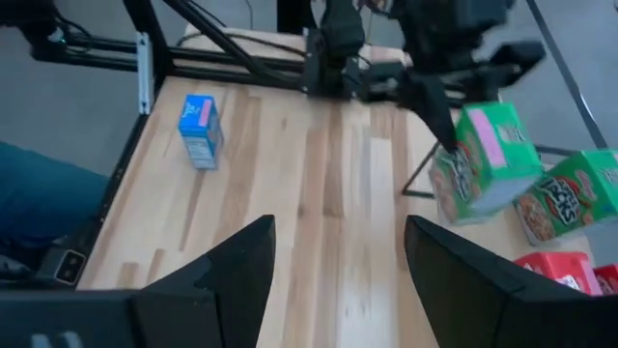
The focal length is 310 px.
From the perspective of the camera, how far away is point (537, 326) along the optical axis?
5.1cm

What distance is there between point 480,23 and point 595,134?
92.66 inches

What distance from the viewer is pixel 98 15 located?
1.939 metres

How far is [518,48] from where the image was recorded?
31.0cm

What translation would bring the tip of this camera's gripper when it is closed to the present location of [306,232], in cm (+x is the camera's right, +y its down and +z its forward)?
(-1.9, 7.8, 43.1)

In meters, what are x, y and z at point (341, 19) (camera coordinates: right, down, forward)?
(0.053, -0.278, 0.551)

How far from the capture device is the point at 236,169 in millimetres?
588

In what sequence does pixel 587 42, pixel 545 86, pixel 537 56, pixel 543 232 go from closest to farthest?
1. pixel 537 56
2. pixel 543 232
3. pixel 545 86
4. pixel 587 42

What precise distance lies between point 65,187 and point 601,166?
909mm

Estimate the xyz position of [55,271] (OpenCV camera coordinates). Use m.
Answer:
(-0.353, 0.130, 0.425)

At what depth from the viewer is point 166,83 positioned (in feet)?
2.202

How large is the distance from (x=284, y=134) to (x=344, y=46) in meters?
0.203

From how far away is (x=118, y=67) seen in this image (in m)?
0.666

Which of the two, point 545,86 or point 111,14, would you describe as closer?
point 111,14

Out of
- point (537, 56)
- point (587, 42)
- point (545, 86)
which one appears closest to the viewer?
point (537, 56)

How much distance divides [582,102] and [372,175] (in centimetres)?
228.1

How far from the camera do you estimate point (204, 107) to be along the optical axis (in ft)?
1.637

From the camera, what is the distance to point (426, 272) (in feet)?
0.291

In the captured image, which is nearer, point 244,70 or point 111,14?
point 244,70

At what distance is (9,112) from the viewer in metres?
1.620

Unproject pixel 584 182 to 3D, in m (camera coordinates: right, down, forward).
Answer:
(0.290, 0.006, 0.326)

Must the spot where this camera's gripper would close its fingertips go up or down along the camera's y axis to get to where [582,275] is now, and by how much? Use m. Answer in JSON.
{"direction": "down", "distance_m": 0.064}

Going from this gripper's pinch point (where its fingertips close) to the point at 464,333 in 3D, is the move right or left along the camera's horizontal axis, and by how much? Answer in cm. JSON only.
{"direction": "right", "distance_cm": 2.5}

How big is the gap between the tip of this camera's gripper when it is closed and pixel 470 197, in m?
0.217

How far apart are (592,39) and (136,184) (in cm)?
325.1

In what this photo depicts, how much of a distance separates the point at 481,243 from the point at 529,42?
9.39 inches
